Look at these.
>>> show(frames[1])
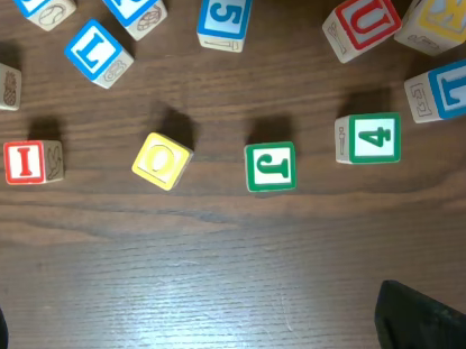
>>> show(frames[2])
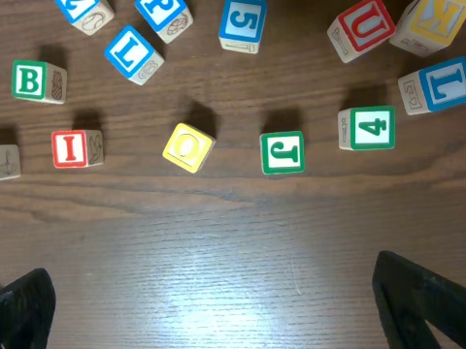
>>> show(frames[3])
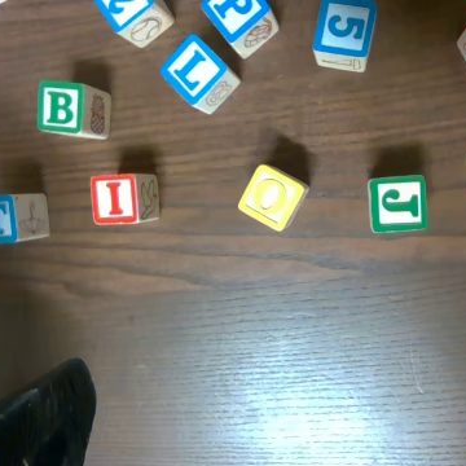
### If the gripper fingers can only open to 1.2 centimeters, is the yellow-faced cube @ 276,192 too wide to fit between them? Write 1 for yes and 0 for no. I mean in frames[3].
1

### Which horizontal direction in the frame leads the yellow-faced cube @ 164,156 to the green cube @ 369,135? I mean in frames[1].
right

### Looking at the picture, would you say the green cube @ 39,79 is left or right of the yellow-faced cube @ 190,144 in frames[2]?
left

